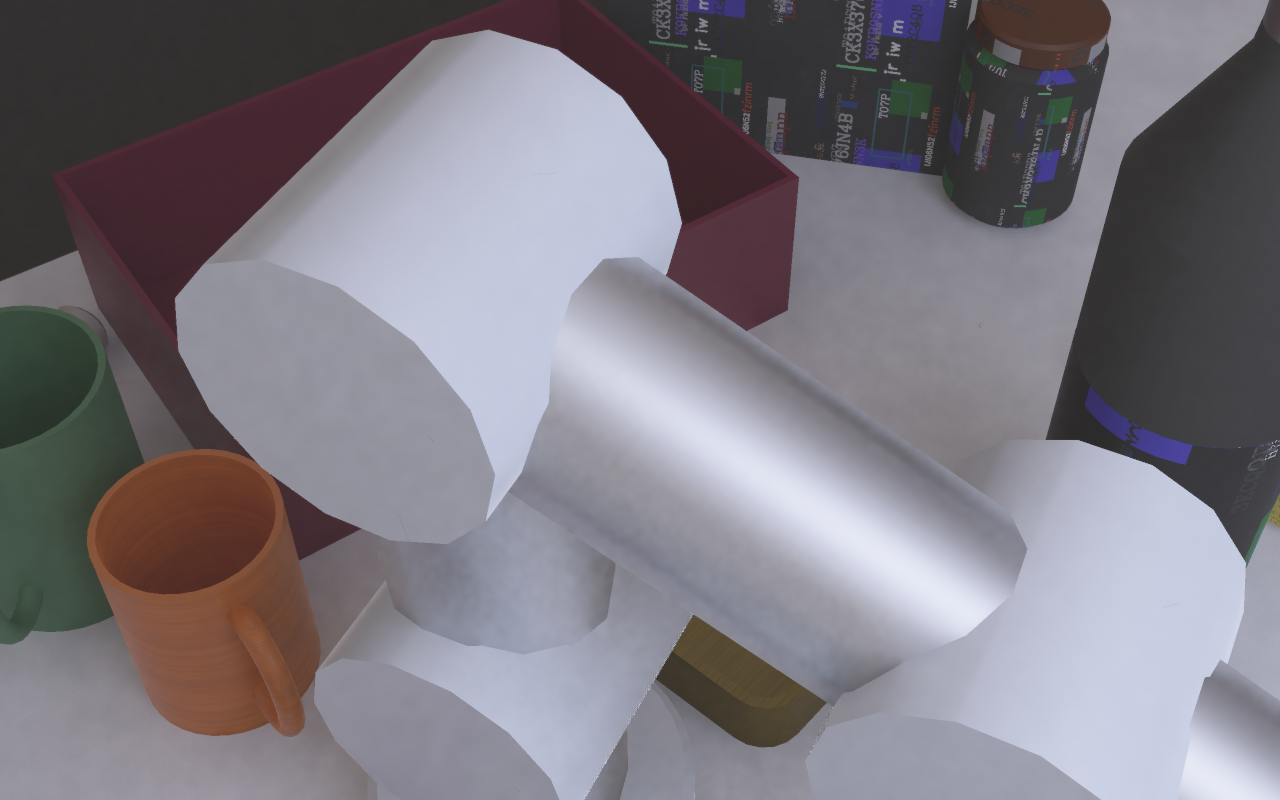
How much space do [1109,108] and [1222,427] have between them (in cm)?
43.6

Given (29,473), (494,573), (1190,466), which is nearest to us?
(494,573)

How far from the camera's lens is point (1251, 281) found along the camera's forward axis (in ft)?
1.631

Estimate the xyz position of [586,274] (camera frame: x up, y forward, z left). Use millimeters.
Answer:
(32, 406, 14)

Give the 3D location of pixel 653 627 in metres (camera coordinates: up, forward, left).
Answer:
(-0.074, 0.526, -0.004)

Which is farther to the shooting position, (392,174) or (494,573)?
(494,573)

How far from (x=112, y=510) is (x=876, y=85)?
458 millimetres

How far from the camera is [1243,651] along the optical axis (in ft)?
2.230

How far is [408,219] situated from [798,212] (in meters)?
0.518

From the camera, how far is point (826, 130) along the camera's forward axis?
88.8 centimetres

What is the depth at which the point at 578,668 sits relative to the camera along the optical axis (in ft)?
1.632

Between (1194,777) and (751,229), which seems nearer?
(1194,777)

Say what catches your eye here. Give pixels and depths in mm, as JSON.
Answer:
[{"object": "jar", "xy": [1025, 108], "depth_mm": 800}]

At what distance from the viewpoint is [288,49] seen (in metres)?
1.268

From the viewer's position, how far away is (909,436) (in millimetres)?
763

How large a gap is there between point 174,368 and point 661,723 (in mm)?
269

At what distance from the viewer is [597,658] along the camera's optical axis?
0.504 metres

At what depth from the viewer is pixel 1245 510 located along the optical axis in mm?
582
